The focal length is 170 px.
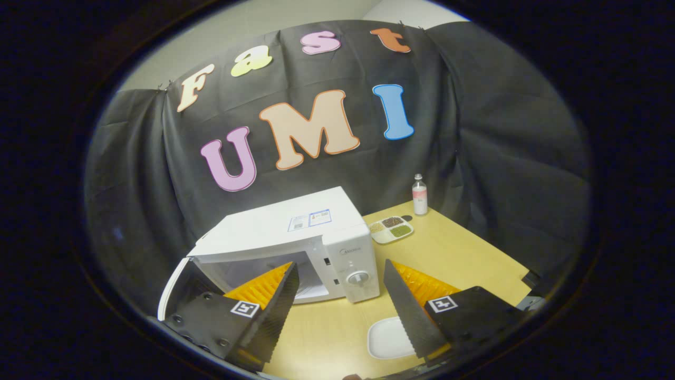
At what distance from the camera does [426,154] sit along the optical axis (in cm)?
72.1

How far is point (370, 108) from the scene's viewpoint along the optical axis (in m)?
0.63

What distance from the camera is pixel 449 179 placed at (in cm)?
80.2

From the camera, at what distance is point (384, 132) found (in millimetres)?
672

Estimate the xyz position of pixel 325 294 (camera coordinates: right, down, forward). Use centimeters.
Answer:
(-3.1, 28.1, 34.8)

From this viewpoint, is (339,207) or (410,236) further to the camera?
(410,236)

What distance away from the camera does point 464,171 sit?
74.3 centimetres

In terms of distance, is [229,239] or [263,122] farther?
[263,122]

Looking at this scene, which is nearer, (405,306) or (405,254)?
(405,306)

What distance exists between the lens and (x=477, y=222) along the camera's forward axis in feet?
2.39

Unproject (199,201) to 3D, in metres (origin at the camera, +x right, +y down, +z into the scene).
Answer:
(-0.670, 0.042, 0.607)

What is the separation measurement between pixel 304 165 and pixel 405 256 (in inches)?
21.53

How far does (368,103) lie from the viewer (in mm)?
616

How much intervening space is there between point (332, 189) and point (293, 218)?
0.20m

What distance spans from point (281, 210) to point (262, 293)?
0.37 meters

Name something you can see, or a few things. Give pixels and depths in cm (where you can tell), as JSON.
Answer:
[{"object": "small white dish", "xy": [389, 338]}, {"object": "microwave", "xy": [295, 232], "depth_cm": 30.5}, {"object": "upright small bottle", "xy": [420, 195], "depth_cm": 62.4}, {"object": "round knob", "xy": [358, 278], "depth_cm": 28.4}, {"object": "tabletop", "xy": [474, 254], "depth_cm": 35.3}]

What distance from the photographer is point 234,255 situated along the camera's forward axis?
0.27 m

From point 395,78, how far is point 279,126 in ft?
1.94
